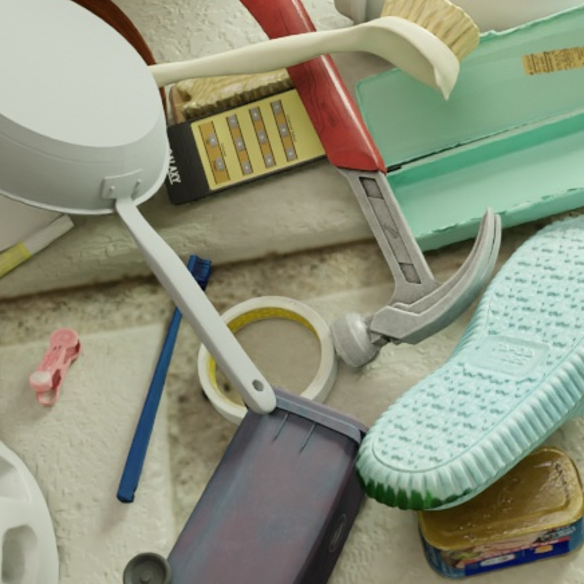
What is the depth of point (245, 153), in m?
0.899
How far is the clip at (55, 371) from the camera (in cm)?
87.4
